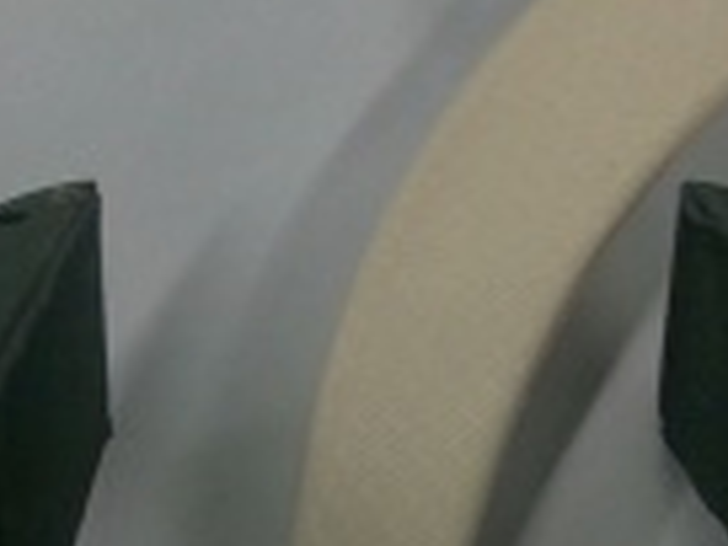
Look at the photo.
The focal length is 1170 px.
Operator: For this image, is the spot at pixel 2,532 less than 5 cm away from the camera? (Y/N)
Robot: N
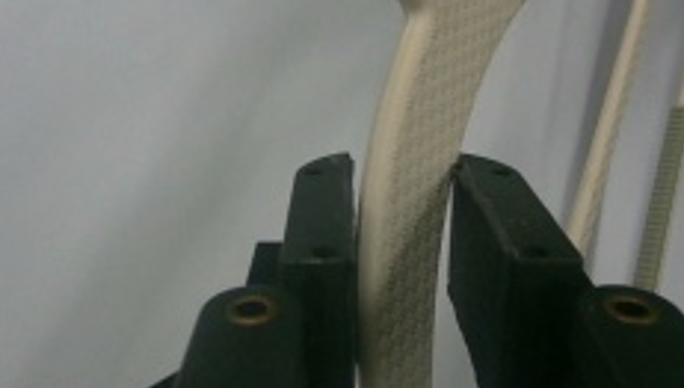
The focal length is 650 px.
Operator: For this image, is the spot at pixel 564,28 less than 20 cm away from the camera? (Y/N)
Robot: N
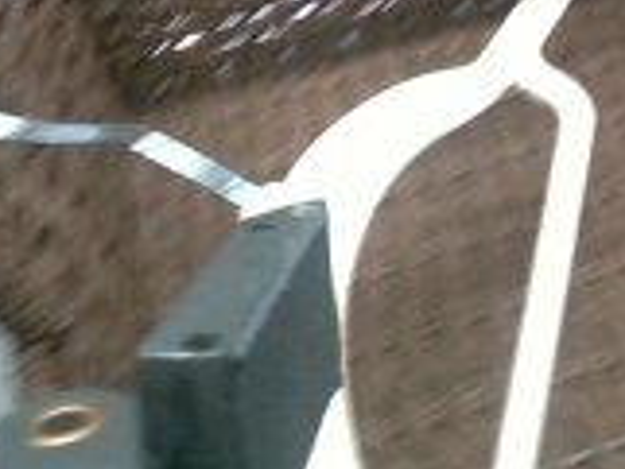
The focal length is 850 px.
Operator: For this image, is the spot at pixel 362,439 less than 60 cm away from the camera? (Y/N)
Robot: Y
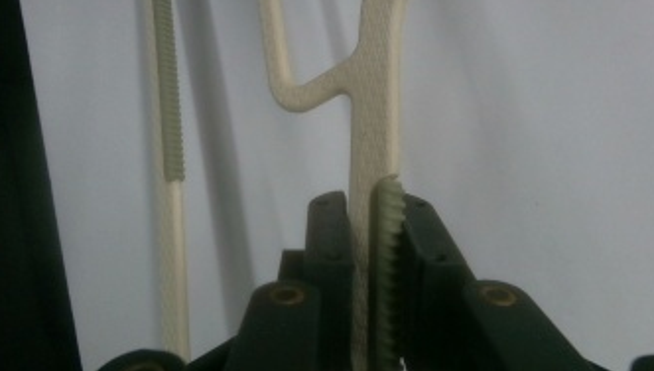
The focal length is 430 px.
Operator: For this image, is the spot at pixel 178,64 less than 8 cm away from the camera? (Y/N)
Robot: N
